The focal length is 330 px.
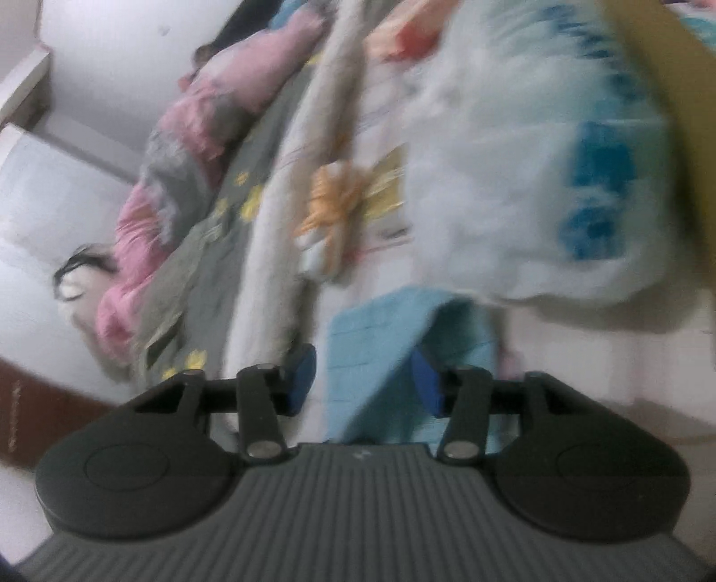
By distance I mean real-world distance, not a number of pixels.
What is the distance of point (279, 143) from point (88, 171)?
2948mm

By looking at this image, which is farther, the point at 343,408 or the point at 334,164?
the point at 334,164

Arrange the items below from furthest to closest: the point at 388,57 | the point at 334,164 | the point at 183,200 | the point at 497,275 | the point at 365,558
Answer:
the point at 183,200, the point at 388,57, the point at 334,164, the point at 497,275, the point at 365,558

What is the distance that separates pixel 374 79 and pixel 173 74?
2.641 m

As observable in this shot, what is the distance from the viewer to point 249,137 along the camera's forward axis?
928mm

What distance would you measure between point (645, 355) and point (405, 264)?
7.79 inches

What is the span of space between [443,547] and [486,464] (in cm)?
2.2

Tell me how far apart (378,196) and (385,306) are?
101 mm

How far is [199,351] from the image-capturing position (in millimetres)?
394

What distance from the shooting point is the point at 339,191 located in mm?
336

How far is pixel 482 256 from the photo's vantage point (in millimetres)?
147

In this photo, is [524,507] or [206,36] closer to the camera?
[524,507]

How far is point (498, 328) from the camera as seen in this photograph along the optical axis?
7.82 inches

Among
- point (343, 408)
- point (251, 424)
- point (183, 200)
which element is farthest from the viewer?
point (183, 200)

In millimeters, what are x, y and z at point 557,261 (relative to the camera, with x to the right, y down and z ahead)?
(77, -5, 117)

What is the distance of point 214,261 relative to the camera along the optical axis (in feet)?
1.748

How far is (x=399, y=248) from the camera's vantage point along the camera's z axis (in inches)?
11.49

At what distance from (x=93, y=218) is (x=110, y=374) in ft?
6.213

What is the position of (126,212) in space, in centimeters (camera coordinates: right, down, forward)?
(-81.5, -21.1, 92.6)

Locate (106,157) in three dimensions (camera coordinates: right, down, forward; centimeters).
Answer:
(-288.8, -130.9, 277.0)

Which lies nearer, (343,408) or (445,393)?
(445,393)

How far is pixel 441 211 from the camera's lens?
0.524 feet

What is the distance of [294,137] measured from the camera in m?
0.419
